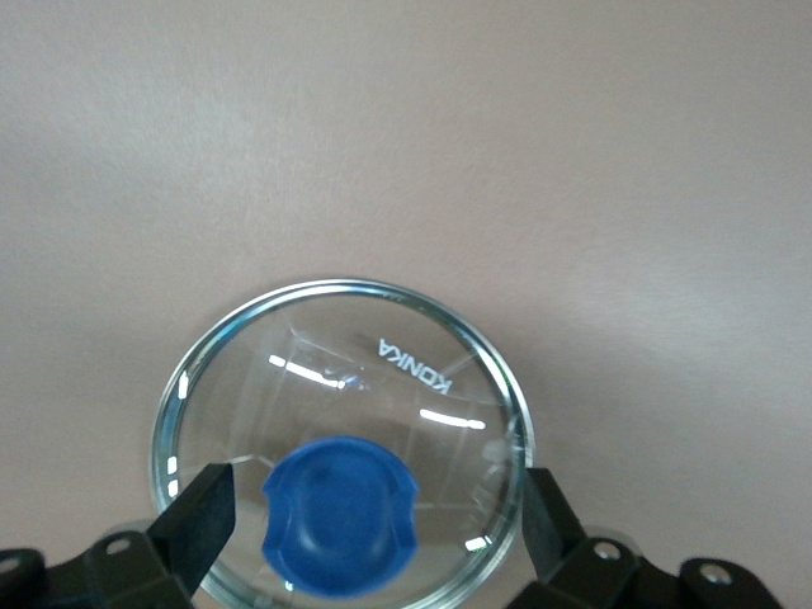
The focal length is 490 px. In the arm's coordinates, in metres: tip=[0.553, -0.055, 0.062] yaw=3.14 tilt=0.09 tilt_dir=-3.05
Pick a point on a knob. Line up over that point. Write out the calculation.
Knob: at (341, 514)
Spot straight below the gripper: (378, 475)
Gap right in the picture ≈ -0.013 m
Gap up in the picture ≈ -0.014 m
Picture right, in the arm's axes = (cos(yaw), sin(yaw)) = (cos(3.14), sin(3.14)) = (-1.000, 0.002)
Picture up, in the arm's axes = (-sin(yaw), cos(yaw)) = (-0.002, -1.000)
Move = gap right · picture right + gap up · picture up = -0.013 · (-1.000, 0.002) + (-0.014) · (-0.002, -1.000) = (0.013, 0.014) m
Goal = tip + move = (0.553, -0.055) + (0.013, 0.014) = (0.566, -0.041) m
Length of the move = √(0.013² + 0.014²) = 0.019 m
Lined up before the move (within 0.02 m)? 0.019 < 0.02, so yes
